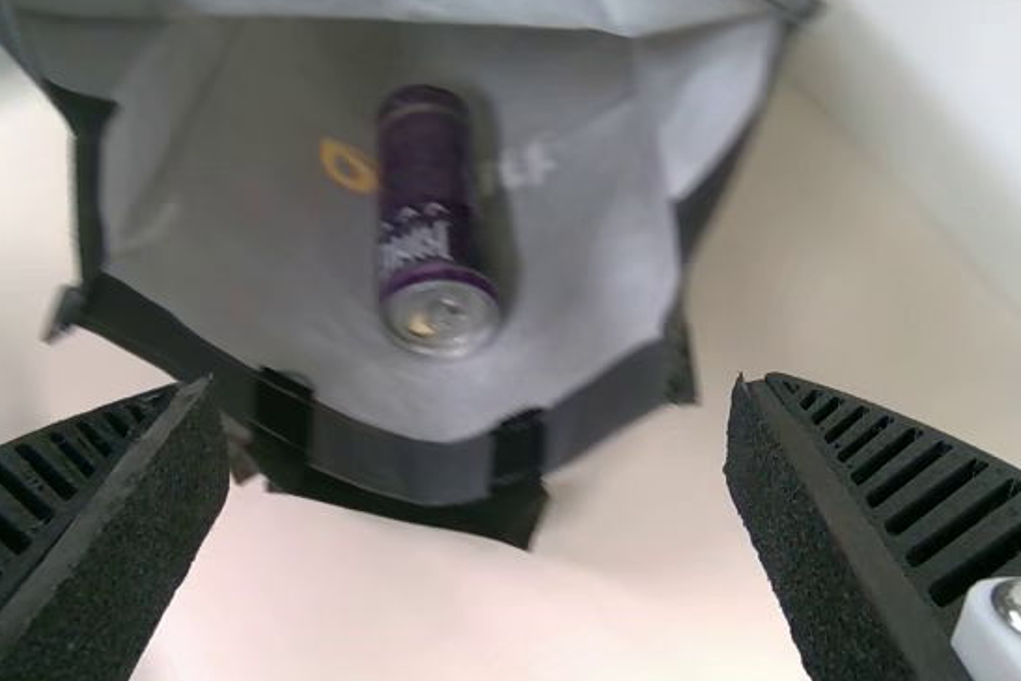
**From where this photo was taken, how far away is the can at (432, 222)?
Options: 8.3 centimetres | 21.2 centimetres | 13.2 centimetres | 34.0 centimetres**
34.0 centimetres

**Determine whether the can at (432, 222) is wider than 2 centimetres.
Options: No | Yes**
Yes

